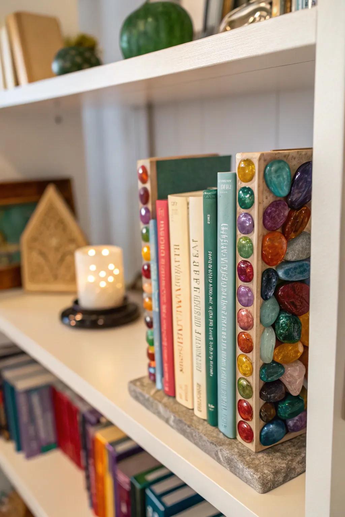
Let me know whether the teal book at column 227, row 302 is farther from the camera than 1 m. Write 1 for yes and 0 for no.
=> 0
Distance of the red book at column 165, row 296 from the lens?
=> about 0.675 m
I want the one farther from the camera, the cream book at column 197, row 302 or the point at column 341, row 211.
=> the cream book at column 197, row 302
Given the point at column 318, row 325 and the dark green hardcover book at column 211, row 304, return the one farther from the camera.
=> the dark green hardcover book at column 211, row 304
Checking: how far is the point at column 337, row 238 from my camera right now?
=> about 0.488 m
Let me know the depth of the point at column 154, row 231.
=> about 0.677 m
Say how far the teal book at column 227, row 302 is from the cream book at column 197, row 302.
=> about 0.045 m
